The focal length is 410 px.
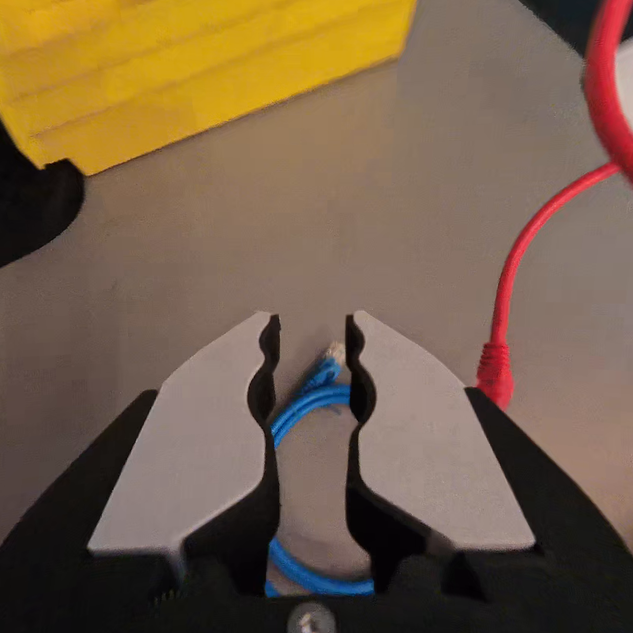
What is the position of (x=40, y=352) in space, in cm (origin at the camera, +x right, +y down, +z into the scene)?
(-18.0, 2.5, 26.7)

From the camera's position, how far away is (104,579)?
0.057 metres

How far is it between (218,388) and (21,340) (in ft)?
0.805

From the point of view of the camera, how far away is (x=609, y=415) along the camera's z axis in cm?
24.3

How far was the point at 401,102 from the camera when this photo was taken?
33.4 cm

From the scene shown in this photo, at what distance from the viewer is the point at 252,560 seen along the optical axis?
8.46 inches

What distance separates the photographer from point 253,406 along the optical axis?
0.094 metres

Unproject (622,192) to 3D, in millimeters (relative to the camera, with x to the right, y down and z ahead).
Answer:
(218, -86, 300)

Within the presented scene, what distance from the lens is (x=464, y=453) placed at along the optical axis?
3.04 inches

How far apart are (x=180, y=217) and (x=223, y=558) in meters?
0.271

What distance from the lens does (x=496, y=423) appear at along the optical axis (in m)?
0.084

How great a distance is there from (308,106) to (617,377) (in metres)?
0.291

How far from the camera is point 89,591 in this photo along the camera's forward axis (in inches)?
2.17

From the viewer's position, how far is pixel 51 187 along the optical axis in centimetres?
29.1

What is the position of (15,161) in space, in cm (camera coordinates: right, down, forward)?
(-21.1, -10.6, 29.7)
